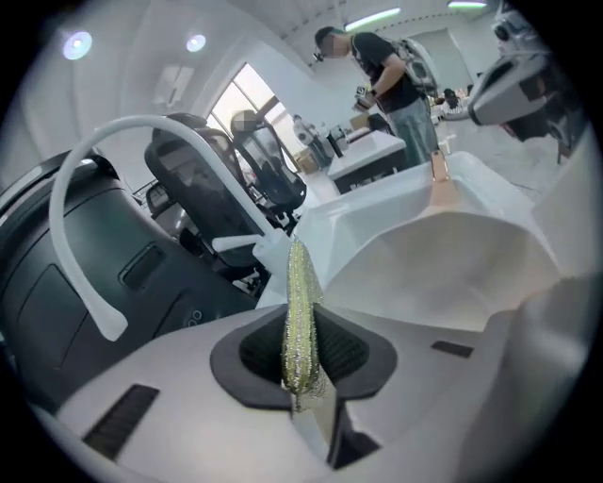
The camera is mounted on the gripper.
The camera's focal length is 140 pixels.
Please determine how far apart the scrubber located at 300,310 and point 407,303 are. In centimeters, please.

about 21.5 centimeters

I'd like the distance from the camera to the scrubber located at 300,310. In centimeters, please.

about 9.0 centimeters

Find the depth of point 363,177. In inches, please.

about 26.0 inches

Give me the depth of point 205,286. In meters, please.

about 0.319 meters

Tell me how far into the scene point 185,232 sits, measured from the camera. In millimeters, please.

about 925 millimeters

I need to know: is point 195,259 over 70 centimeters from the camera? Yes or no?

no

